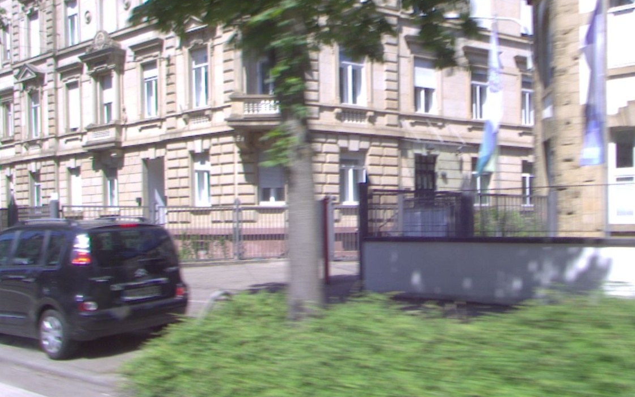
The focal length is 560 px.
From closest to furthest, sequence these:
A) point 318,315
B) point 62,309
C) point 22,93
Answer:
point 318,315 → point 62,309 → point 22,93

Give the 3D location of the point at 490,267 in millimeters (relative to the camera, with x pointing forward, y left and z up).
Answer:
(8440, -2715, -1043)

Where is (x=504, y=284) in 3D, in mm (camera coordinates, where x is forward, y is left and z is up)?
(8287, -2901, -1275)

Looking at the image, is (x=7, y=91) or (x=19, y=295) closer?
(x=19, y=295)

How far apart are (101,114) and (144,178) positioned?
417cm

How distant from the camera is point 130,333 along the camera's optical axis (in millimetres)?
8446

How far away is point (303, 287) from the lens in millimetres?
5585

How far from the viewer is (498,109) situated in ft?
37.3

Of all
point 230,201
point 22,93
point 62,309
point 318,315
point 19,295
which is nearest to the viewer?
point 318,315

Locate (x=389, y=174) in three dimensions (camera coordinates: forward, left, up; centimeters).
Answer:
(2187, -287, 90)

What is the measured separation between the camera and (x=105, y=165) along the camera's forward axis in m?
27.0

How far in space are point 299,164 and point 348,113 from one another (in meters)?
16.1

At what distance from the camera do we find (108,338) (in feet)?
26.6

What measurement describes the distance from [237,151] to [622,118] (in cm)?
1322

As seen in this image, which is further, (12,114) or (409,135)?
(12,114)

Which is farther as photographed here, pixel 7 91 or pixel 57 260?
pixel 7 91

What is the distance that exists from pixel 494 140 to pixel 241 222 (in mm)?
11624

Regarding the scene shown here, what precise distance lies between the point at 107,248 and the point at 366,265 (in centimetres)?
439

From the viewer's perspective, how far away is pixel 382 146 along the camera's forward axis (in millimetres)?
21789

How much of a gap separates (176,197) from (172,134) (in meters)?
2.41

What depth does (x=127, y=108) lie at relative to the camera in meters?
25.8

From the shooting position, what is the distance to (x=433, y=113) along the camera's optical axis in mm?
23281

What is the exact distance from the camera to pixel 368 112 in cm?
2162
